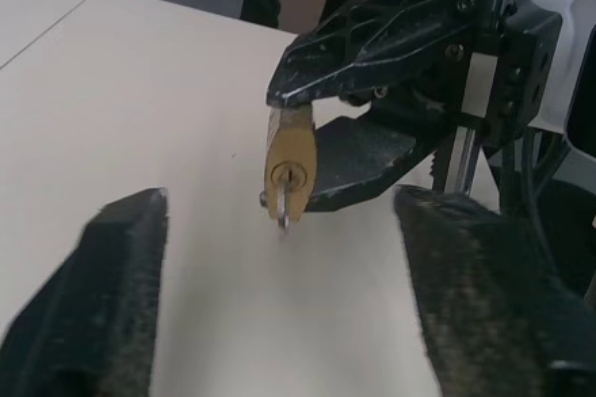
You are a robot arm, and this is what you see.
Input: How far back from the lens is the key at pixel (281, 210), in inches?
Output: Close to 4.5 inches.
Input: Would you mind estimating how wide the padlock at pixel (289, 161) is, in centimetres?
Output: 1.0 centimetres wide.
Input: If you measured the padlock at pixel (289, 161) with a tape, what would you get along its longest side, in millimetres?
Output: That's around 26 millimetres.
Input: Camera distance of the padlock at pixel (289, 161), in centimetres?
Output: Its depth is about 11.1 centimetres.
